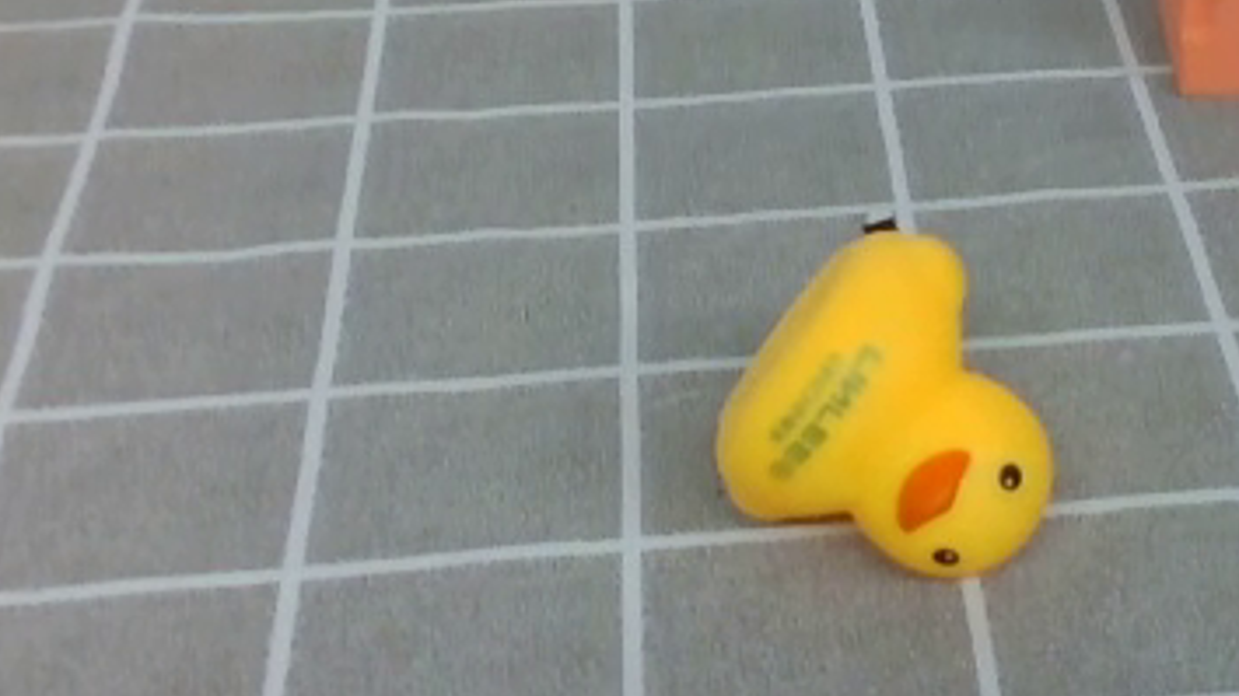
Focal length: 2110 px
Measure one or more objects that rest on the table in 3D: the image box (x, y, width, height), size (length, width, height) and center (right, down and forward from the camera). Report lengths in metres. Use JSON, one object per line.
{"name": "yellow rubber duck", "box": [718, 231, 336, 346], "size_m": [0.045, 0.034, 0.040], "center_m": [0.041, 0.012, 0.302]}

